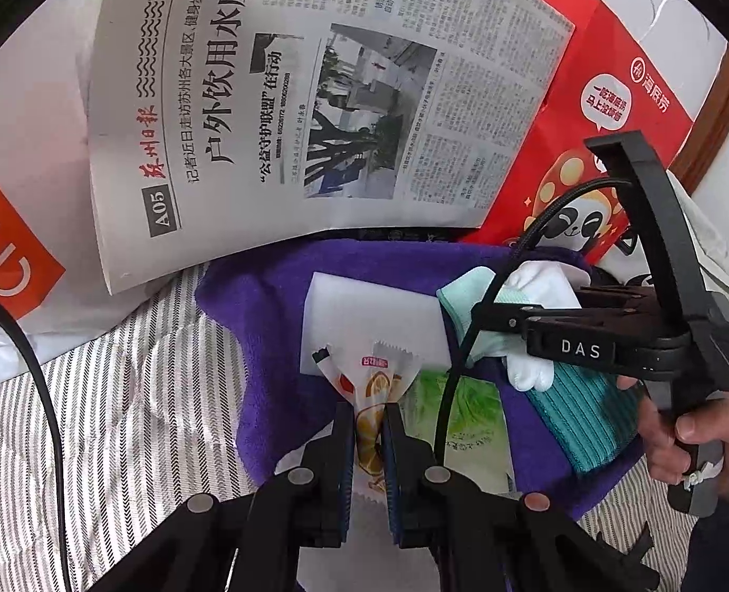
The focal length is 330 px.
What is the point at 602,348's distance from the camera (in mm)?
109

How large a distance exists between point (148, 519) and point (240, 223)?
0.16 m

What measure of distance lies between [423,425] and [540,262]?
0.479ft

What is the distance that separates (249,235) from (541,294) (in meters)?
0.18

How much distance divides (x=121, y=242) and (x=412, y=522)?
0.13 metres

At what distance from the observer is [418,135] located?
0.18 meters

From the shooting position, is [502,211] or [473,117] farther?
[502,211]

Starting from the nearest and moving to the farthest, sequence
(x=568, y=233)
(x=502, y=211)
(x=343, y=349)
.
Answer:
(x=343, y=349) < (x=502, y=211) < (x=568, y=233)

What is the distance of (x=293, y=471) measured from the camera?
0.07 metres

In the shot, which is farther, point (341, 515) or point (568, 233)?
point (568, 233)

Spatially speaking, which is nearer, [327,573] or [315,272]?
[327,573]

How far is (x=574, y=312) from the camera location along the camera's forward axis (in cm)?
13.8

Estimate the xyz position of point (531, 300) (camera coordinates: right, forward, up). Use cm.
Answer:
(10.7, 18.9, -0.1)

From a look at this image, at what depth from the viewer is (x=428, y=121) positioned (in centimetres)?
17.7

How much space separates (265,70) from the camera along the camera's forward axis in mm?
127

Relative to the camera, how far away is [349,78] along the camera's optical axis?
14.6 cm

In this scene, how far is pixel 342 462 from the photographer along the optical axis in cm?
8.0

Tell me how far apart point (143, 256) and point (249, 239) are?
60mm

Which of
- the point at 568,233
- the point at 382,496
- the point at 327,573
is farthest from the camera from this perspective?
the point at 568,233

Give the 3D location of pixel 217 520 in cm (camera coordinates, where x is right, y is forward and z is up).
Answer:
(-3.5, 5.7, -5.2)

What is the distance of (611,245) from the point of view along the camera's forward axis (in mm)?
329

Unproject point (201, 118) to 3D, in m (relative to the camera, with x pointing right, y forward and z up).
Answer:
(-0.074, 0.119, 0.084)

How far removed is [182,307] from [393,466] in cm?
17.8
